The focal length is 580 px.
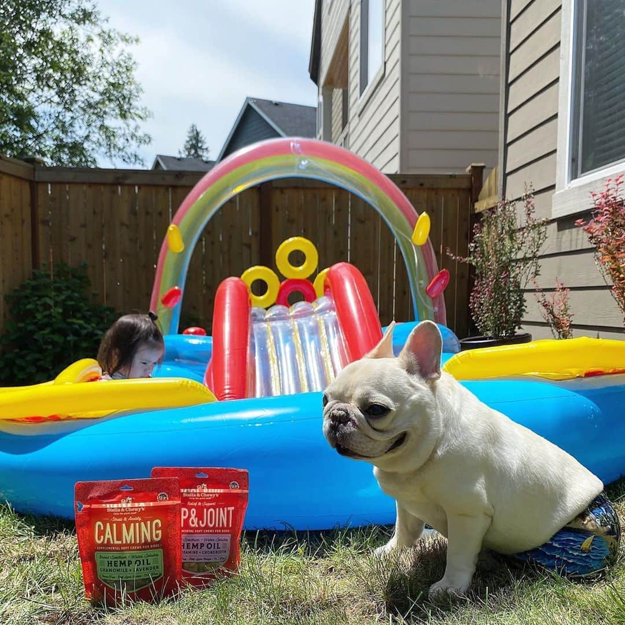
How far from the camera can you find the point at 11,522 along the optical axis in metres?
2.32

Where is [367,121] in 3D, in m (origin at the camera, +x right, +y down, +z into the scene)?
(0.85, -2.99, 9.12)

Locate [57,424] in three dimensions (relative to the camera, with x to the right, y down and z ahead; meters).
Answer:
(-1.01, 0.44, 2.31)

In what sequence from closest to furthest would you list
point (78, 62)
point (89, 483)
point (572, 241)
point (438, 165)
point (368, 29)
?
point (89, 483), point (572, 241), point (438, 165), point (368, 29), point (78, 62)

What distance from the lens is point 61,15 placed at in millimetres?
13047

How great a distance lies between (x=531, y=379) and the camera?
2445 mm

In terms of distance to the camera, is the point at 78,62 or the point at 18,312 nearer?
the point at 18,312

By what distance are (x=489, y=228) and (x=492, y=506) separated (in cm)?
408

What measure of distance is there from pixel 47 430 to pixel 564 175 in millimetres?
3651

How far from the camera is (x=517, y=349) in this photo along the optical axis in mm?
2504

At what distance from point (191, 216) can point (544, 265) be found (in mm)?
2835

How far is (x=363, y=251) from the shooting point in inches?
283

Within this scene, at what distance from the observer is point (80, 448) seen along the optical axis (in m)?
2.21

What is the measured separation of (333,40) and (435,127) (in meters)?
7.12

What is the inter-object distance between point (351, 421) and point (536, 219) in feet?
12.4

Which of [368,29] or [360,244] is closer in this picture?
[360,244]

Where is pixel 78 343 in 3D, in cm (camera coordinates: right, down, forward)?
(-249, 33, 621)

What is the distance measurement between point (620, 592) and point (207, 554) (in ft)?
3.91

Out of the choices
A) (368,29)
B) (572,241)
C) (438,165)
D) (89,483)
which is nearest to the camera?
(89,483)

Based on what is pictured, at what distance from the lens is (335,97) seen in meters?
14.9

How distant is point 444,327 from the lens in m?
4.29

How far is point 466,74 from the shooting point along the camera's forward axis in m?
6.95

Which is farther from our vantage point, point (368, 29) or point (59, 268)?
point (368, 29)
